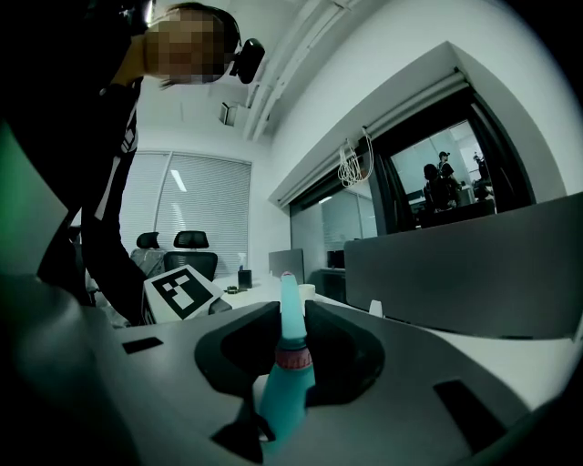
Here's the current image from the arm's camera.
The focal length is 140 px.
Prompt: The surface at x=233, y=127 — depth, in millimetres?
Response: The depth of the surface at x=233, y=127 is 1755 millimetres.

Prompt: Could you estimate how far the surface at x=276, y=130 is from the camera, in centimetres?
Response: The surface at x=276, y=130 is at a depth of 183.9 centimetres.

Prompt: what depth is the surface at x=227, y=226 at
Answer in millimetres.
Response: The depth of the surface at x=227, y=226 is 1614 millimetres.

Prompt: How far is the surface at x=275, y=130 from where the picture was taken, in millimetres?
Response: Looking through the camera, the surface at x=275, y=130 is about 1889 millimetres away.

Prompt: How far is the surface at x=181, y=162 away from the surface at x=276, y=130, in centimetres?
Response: The distance from the surface at x=181, y=162 to the surface at x=276, y=130 is 144.9 centimetres.

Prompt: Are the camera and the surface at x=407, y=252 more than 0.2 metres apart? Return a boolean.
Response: True

